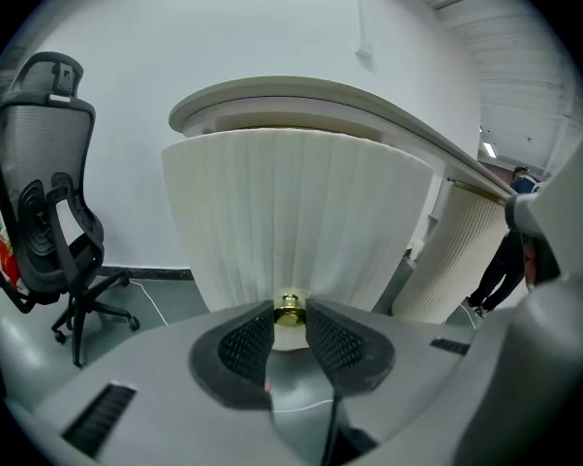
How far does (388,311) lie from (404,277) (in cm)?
38.5

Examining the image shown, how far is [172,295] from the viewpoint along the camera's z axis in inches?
26.67

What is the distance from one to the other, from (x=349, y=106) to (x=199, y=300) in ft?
3.101

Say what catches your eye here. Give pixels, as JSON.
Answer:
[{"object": "small brass knob", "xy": [289, 311]}]

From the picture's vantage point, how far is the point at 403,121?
0.361 feet

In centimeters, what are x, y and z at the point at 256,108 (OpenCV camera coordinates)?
(-3.1, -11.0, 10.4)

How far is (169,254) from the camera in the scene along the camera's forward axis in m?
0.687

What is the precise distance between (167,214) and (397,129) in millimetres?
856

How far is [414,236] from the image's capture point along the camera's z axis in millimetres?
1058

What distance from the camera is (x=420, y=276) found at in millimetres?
521

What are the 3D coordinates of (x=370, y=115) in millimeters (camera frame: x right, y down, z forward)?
(77, -114, 110)

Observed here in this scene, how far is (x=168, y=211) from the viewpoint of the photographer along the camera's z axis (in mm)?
574

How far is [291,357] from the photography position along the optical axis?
48.6cm

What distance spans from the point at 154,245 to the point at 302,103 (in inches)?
37.95

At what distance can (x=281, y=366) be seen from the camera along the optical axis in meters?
0.453
